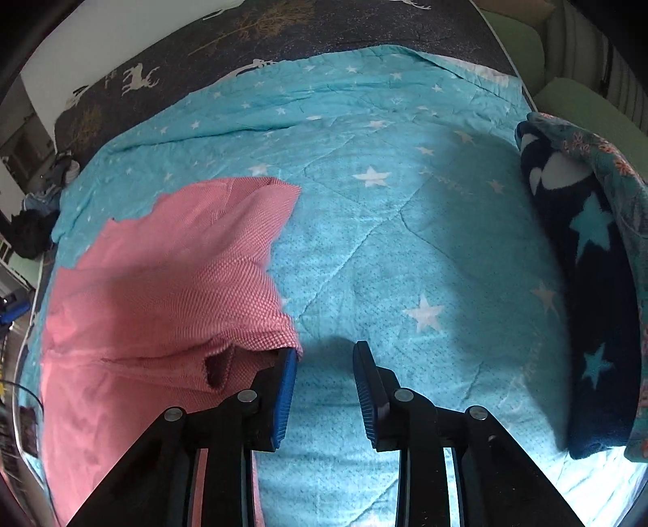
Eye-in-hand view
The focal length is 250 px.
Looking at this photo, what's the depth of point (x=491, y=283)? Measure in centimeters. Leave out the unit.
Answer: 13.3
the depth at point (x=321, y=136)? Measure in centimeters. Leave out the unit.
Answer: 25.3
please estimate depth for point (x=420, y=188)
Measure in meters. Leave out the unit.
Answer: 0.180
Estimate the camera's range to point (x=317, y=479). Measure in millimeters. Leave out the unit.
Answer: 91
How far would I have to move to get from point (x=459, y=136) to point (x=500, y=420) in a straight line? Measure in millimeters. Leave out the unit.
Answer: 304
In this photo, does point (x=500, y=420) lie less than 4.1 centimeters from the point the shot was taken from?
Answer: No
